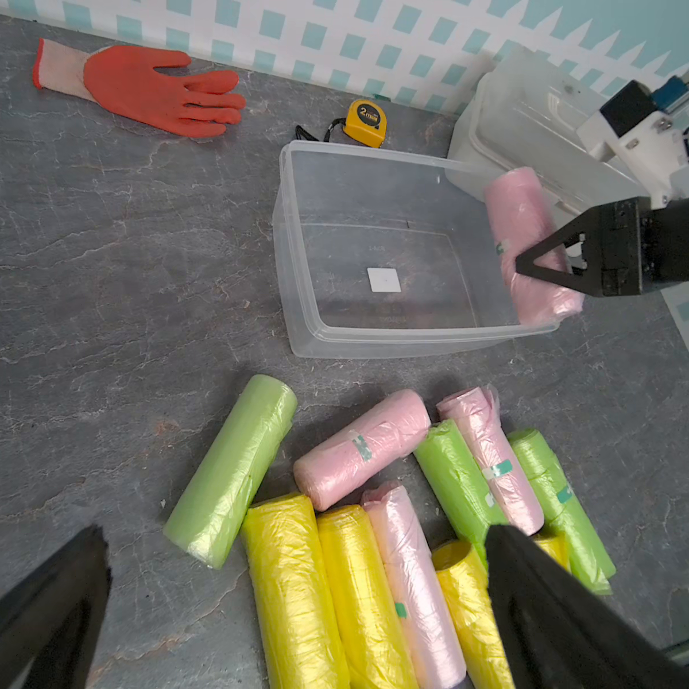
Query: Should someone who says the green roll near (204, 520) appears left of the gripper in the wrist camera view be corrected?
[A] no
[B] yes
Result: A
Query: If the image is read out row by row starting from the top, is the outermost yellow roll near (304, 651) reached before the green roll near (204, 520)?
[A] yes
[B] no
Result: B
Query: If the gripper closed right now aiming at the green roll near (204, 520), on which side of the gripper, from the camera's view, would the green roll near (204, 520) be left behind, left or right?
[A] left
[B] right
Result: A
